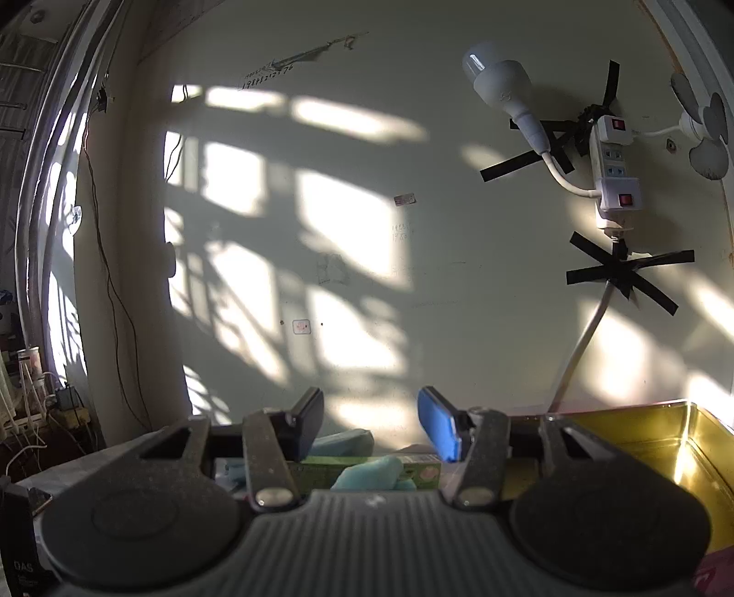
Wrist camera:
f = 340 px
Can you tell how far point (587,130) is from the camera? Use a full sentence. Relative to the camera, point (587,130) sits at a depth of 13.8 in.
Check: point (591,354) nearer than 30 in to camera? Yes
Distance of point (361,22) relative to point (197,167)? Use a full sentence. The real-world distance between point (197,167) and point (361,22) is approximately 17.4 in.
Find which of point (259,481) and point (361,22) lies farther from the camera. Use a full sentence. In this photo, of point (259,481) and point (361,22), the more distant one is point (361,22).
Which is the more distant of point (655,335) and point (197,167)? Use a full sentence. In this photo, of point (655,335) and point (197,167), the more distant one is point (197,167).
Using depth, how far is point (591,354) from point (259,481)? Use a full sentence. The distance separating point (591,354) and point (259,481) is roughly 19.2 in.
